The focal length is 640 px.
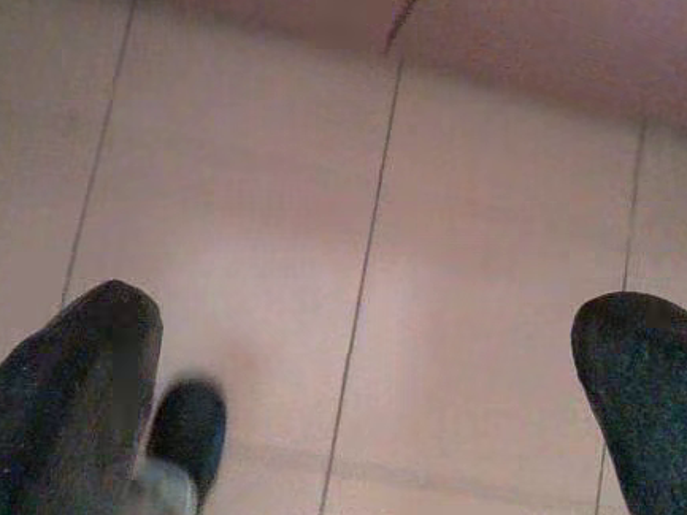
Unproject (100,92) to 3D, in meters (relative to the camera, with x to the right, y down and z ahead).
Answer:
(-0.259, -0.176, 0.669)

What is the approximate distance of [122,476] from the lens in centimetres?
8.3

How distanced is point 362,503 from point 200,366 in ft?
0.731

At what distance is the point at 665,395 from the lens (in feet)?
0.254

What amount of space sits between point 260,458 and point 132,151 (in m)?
0.350

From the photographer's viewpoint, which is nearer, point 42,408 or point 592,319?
point 42,408

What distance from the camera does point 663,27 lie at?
0.555m

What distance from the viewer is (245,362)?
25.96 inches

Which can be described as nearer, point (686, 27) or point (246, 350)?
point (686, 27)

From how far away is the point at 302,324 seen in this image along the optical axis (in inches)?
26.51

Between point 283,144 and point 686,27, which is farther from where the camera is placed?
point 283,144

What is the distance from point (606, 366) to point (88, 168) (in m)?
0.652

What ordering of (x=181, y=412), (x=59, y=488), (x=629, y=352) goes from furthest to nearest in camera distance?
(x=181, y=412) → (x=629, y=352) → (x=59, y=488)

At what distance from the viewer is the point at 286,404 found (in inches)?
26.04

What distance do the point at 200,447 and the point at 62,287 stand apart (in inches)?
8.52

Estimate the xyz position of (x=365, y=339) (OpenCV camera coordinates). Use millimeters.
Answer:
(23, 89, 684)

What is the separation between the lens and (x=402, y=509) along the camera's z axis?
0.671m

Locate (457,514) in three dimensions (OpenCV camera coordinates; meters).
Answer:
(0.122, 0.275, 0.679)

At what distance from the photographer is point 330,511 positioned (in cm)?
65.8

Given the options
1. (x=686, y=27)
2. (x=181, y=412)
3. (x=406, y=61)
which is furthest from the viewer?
(x=406, y=61)

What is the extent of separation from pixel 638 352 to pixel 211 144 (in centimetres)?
63.7

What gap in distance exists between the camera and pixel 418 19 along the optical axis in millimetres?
602
